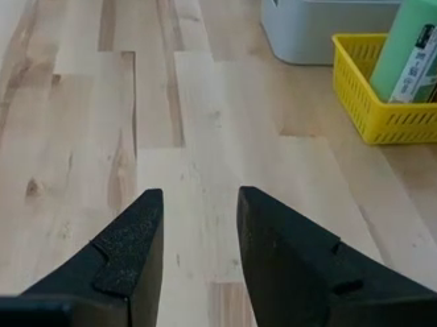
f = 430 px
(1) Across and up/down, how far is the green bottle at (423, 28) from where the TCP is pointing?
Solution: 18.2 cm right and 2.0 cm up to line up with the green bottle at (423, 28).
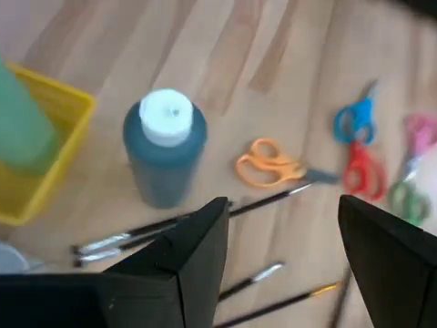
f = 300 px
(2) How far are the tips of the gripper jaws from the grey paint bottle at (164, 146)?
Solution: The grey paint bottle at (164, 146) is 9.2 cm away.
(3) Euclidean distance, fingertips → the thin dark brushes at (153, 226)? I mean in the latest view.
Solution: 21.0 cm, roughly.
